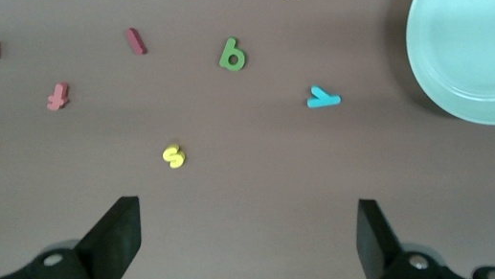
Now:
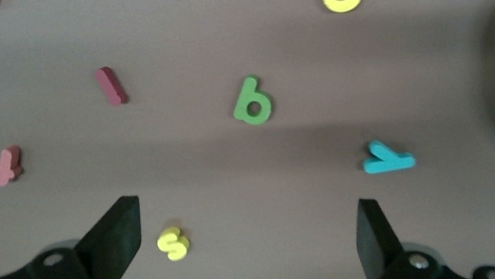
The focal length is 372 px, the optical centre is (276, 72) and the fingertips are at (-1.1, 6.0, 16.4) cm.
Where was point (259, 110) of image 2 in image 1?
[237, 61]
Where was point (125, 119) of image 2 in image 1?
[144, 65]
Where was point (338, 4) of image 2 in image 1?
out of view
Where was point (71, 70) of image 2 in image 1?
[108, 29]
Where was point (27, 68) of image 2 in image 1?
[77, 27]
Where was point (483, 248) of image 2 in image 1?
[391, 175]
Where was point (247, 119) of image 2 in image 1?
[228, 66]
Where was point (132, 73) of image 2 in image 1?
[151, 33]
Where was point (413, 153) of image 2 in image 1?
[339, 94]
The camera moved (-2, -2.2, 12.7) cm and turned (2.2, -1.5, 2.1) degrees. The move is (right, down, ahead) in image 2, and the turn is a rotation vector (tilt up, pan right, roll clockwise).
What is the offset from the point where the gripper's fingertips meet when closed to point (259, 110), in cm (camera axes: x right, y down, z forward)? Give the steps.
In image 1: (237, 61)
Lens distortion: small
Corrected for the turn = (237, 61) rotated by (-2.2, 1.5, -2.1) degrees = (247, 77)
Disparity in y = 77 − 110 = -33 px
Pixels from centre = 77 − 72 = 5 px
Depth = (focal length × move down − pixels from centre × move ahead) / disparity = (372 × (-2.2) − 5 × 12.7) / (-33) = (-818.4 − 63.5) / (-33) = -881.9 / (-33) = 26.7 cm
Right of the camera = (x − centre x) × depth / focal length = (259 − 276) × 26.7 / 372 = -1.2 cm
Down from the camera = (y − centre y) × depth / focal length = (110 − 72) × 26.7 / 372 = 2.7 cm
From the fingertips = (right, down, depth) − fingertips = (-1.2, 2.7, 26.7) − (-1.1, 6.0, 16.4) = (-0.1, -3.3, 10.3) cm
Between the fingers? no
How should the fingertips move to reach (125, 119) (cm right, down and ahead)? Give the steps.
In image 1: (144, 65)
Lens distortion: small
Corrected for the turn = (144, 65) rotated by (-2.2, 1.5, -2.1) degrees = (155, 84)
Disparity in y = 84 − 119 = -35 px
Pixels from centre = 84 − 72 = 12 px
Depth = (focal length × move down − pixels from centre × move ahead) / disparity = (372 × (-2.2) − 12 × 12.7) / (-35) = (-818.4 − 152.4) / (-35) = -970.8 / (-35) = 27.7 cm
Right of the camera = (x − centre x) × depth / focal length = (125 − 276) × 27.7 / 372 = -11.2 cm
Down from the camera = (y − centre y) × depth / focal length = (119 − 72) × 27.7 / 372 = 3.5 cm
From the fingertips = (right, down, depth) − fingertips = (-11.2, 3.5, 27.7) − (-1.1, 6.0, 16.4) = (-10.1, -2.5, 11.3) cm
Between the fingers? no
